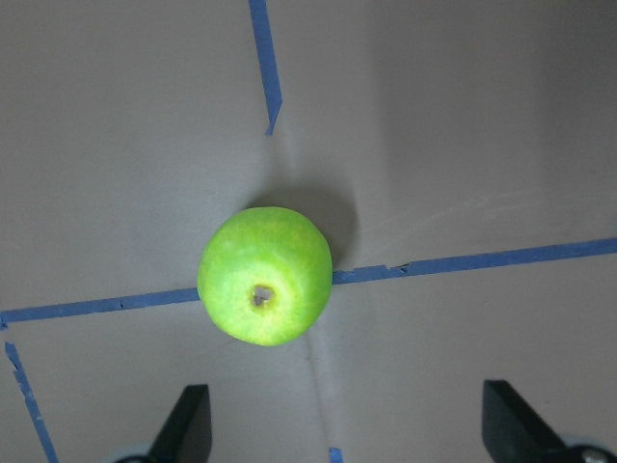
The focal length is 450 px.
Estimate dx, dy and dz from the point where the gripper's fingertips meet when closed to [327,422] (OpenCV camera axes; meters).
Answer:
(0.001, 0.083, 0.170)

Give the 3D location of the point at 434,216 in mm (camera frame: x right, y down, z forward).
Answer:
(77, -9, 278)

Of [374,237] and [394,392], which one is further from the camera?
[394,392]

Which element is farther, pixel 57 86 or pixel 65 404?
pixel 65 404

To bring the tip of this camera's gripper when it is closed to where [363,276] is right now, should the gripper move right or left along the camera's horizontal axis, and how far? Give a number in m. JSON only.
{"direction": "right", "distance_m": 0.023}

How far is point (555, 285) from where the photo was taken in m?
0.282

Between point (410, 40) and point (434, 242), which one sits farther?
point (434, 242)

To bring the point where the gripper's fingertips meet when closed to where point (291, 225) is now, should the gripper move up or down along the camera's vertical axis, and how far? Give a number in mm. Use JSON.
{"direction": "up", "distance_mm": 61}

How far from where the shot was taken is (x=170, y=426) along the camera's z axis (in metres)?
0.119

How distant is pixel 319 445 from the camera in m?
0.337

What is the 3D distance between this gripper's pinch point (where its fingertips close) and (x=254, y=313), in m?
0.089

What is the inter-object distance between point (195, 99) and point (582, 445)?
0.351 meters

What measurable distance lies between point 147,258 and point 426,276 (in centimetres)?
18.8

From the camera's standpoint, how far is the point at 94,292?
12.63 inches

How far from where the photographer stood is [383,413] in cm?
32.3

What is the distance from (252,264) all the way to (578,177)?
0.643 ft

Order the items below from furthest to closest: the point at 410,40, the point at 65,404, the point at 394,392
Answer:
the point at 65,404
the point at 394,392
the point at 410,40

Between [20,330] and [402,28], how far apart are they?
1.120 ft

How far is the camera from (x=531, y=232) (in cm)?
27.4

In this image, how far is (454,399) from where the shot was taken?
1.027 ft

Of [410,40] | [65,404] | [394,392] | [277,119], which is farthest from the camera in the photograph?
[65,404]

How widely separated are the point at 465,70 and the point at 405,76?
0.033m

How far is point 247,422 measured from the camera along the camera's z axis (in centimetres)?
33.9

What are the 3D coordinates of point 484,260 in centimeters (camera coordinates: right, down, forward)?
(10.9, 1.8, 28.2)

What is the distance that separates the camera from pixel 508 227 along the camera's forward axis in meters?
0.275

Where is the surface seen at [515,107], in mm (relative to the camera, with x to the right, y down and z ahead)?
(117, -71, 255)

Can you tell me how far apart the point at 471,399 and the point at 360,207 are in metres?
0.158
